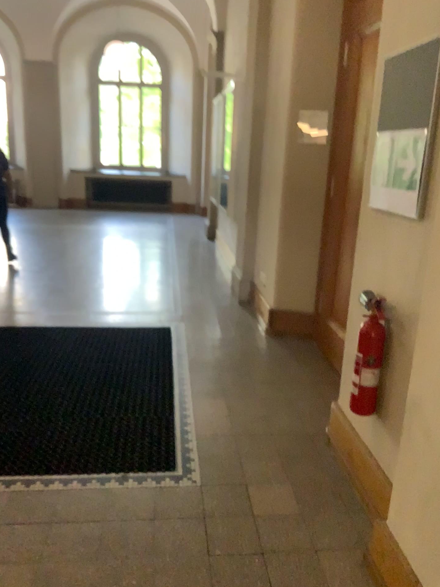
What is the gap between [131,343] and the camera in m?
3.75

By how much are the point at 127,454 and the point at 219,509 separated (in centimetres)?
57

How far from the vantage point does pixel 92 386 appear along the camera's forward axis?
9.96ft

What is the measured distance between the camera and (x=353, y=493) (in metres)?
2.18

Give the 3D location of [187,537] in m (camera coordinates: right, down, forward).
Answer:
(-0.12, 0.92, 1.89)

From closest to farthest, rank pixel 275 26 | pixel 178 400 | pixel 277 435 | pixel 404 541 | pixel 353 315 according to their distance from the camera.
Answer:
pixel 404 541 → pixel 353 315 → pixel 277 435 → pixel 178 400 → pixel 275 26

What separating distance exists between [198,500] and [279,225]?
2336 millimetres

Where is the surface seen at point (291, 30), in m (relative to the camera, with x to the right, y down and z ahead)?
(0.51, -1.87, 3.52)

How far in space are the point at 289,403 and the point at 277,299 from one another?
48.5 inches

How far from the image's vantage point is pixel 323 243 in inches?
149

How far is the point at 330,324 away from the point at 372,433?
1.60 meters

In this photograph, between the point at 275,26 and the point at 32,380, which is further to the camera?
the point at 275,26

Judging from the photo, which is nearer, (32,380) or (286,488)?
(286,488)

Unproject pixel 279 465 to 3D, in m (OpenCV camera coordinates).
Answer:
(0.28, 0.81, 2.35)

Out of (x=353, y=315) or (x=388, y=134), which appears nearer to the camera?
(x=388, y=134)

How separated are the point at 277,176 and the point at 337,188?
54 cm

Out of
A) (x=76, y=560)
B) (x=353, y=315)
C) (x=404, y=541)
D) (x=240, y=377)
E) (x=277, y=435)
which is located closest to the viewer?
(x=404, y=541)

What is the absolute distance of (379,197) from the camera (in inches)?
81.0

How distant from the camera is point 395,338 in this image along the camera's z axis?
1916 millimetres

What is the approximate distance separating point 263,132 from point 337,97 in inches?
38.4

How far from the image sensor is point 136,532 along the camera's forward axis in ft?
6.24

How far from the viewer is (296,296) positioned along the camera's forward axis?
4018 mm

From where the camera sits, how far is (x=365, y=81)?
2229 mm
